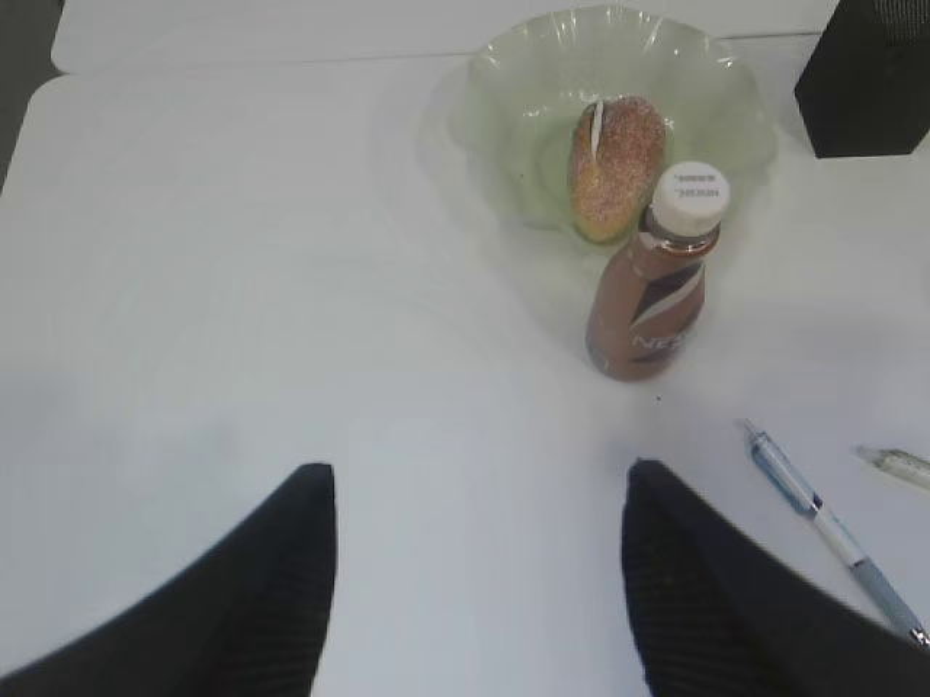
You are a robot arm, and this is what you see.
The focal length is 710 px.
Q1. Nudging the bottle near (650, 291) so it sits further from the image's vertical centre line means moving it which way, left or right?
A1. Right

Q2. Could the gripper sweep through the whole right half of the photo and hit the bottle near (650, 291)?
A2. Yes

